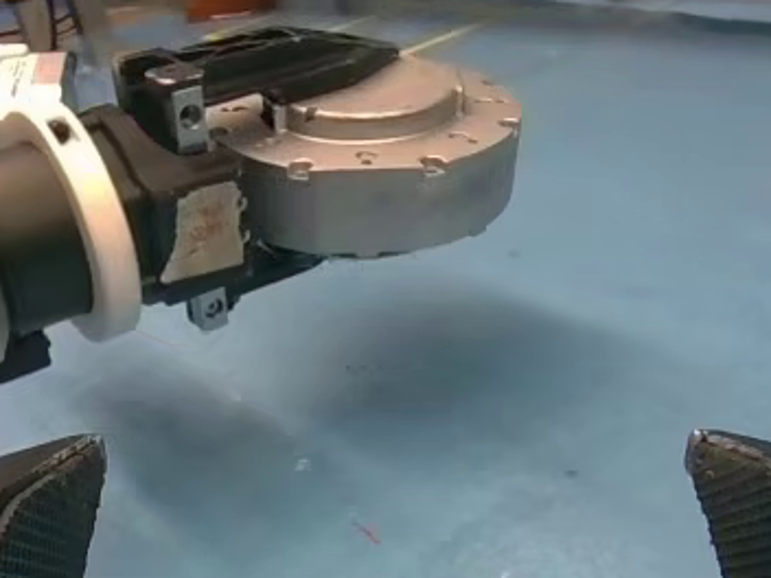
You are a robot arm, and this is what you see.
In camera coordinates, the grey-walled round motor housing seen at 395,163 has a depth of 0.222 m.
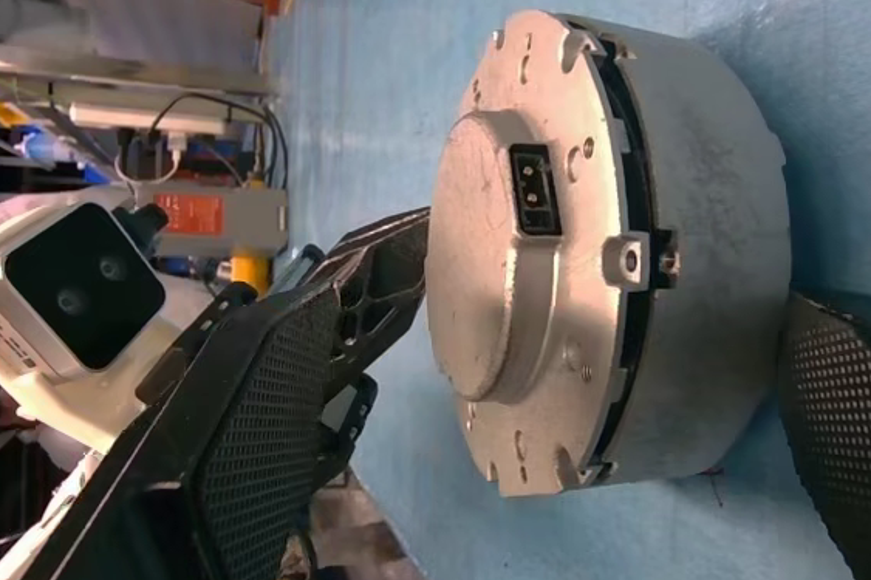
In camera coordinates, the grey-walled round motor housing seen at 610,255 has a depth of 0.084 m.
